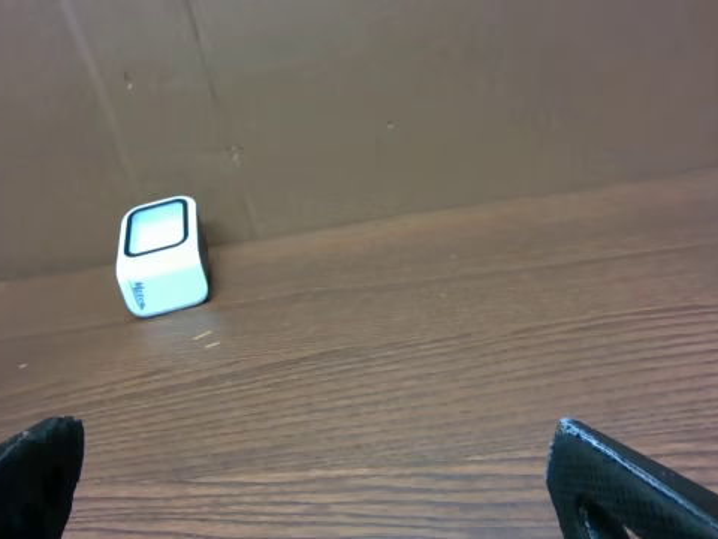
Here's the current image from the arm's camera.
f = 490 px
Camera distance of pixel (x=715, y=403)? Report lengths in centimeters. 30.4 cm.
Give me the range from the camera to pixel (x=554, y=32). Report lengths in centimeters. 52.1 cm.
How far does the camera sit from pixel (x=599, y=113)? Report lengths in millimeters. 560 mm.
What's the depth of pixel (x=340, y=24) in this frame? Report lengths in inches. 20.4 in.
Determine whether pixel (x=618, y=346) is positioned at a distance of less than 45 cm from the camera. Yes.
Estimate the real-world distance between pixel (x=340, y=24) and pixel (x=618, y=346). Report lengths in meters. 0.407 m.
